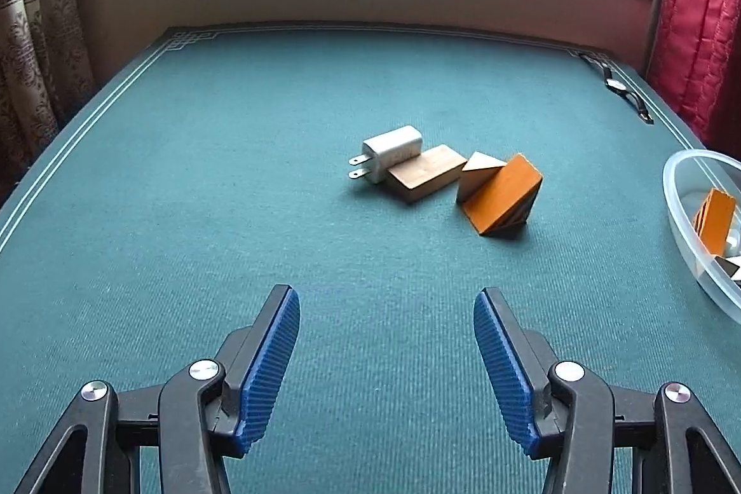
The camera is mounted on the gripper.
Operator: Any idea how wide the wooden block @ (434, 170) is?
Robot: ~30 millimetres
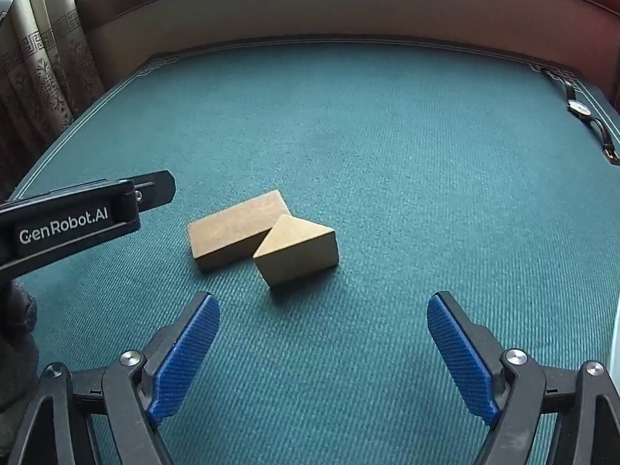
Operator: Any idea how wide the brown block @ (225, 237) is?
Robot: ~30 millimetres
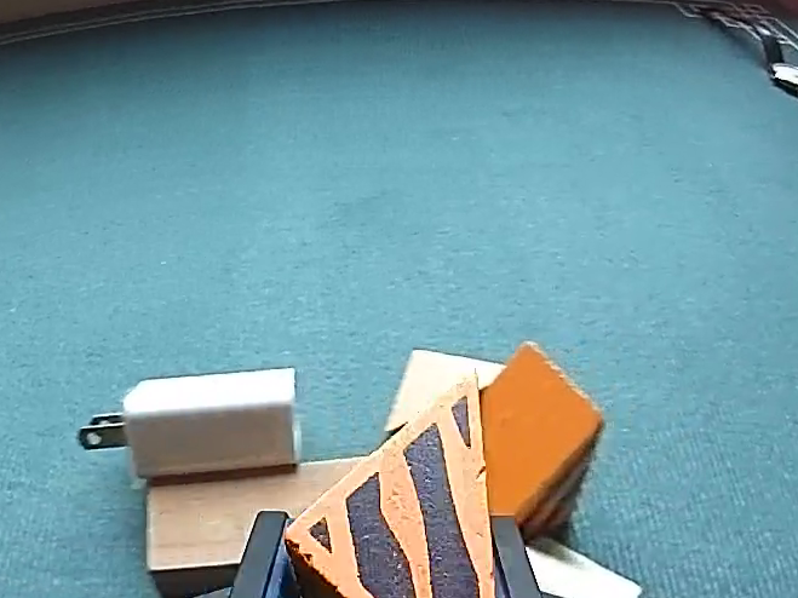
Operator: Any idea how wide the white charger is?
Robot: ~25 millimetres
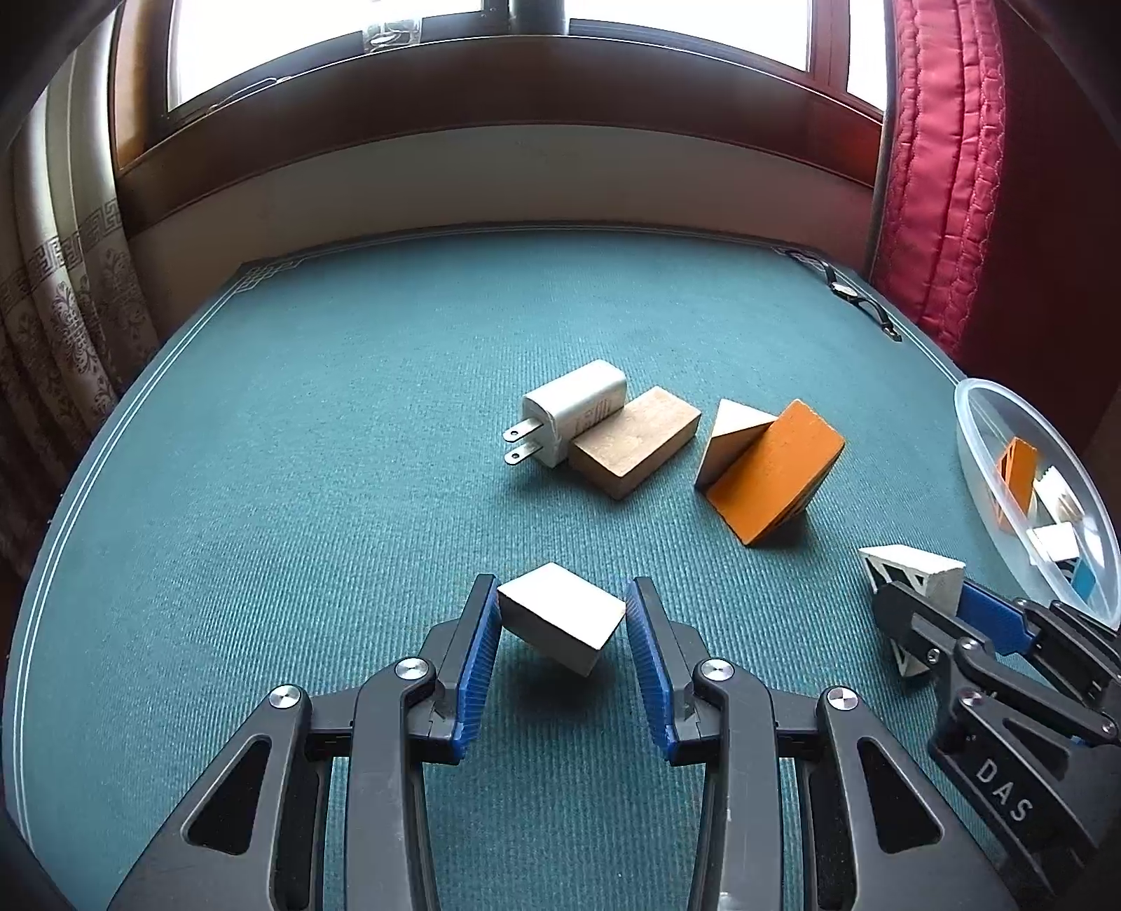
Operator: Any idea how wide the brown wooden block @ (628, 444) is?
Robot: ~30 millimetres
